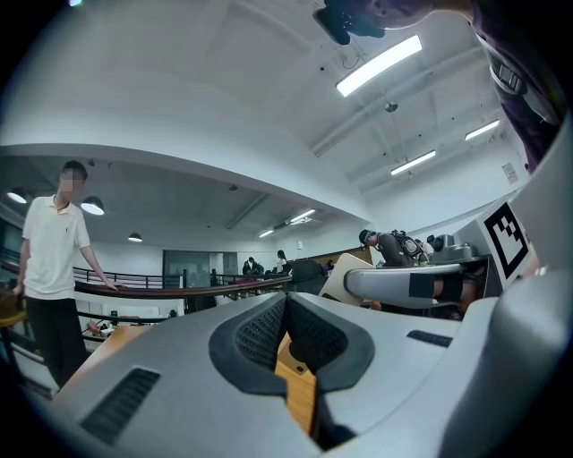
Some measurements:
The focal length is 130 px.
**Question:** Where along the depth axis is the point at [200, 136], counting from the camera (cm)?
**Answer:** about 139.5 cm

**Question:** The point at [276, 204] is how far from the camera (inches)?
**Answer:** about 212.3 in

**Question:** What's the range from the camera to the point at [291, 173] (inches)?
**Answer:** about 93.6 in

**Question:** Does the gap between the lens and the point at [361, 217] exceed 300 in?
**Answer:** no

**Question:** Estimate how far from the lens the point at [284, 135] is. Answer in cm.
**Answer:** about 262.3 cm

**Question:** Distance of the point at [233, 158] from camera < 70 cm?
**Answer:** no

